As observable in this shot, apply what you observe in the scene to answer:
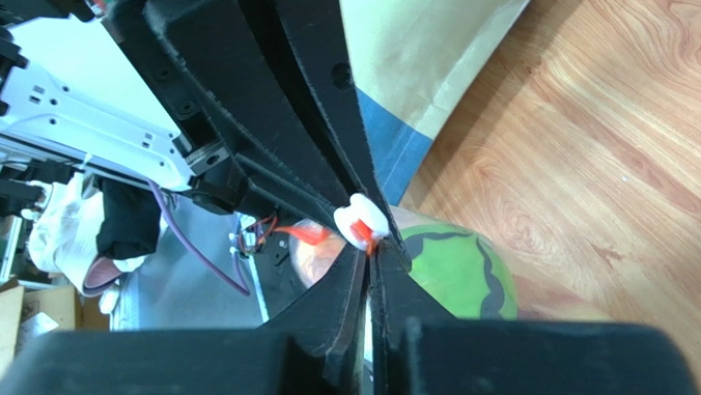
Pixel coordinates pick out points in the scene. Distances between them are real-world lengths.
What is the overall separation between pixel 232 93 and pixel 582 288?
30.7 cm

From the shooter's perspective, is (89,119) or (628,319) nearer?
(628,319)

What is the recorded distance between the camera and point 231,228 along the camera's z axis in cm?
72.5

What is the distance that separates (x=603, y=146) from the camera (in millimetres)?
352

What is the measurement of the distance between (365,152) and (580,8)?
0.36m

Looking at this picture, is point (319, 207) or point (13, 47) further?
point (13, 47)

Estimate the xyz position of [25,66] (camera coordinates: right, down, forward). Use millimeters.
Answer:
(-291, -117, 407)

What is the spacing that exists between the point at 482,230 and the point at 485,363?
15.48 inches

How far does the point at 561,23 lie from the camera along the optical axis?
1.360 feet

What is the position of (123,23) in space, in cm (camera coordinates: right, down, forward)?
(-5.8, -4.5, 11.6)

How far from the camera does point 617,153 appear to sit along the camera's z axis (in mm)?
342

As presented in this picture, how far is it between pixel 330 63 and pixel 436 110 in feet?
0.95

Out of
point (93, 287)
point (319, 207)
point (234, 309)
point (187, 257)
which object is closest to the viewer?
point (319, 207)

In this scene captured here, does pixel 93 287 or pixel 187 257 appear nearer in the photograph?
pixel 187 257

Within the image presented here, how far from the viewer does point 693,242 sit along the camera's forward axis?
0.951 feet

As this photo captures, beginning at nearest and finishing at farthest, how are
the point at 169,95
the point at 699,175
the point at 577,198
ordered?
the point at 169,95 → the point at 699,175 → the point at 577,198

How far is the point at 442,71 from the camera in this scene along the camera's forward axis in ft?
1.34

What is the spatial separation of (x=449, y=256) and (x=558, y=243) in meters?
0.19

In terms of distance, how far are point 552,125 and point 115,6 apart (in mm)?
367

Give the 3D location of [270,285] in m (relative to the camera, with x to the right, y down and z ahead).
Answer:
(-0.107, 0.118, 0.606)

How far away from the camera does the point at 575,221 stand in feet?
1.15

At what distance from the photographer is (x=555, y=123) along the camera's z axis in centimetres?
38.9

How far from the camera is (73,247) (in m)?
0.90
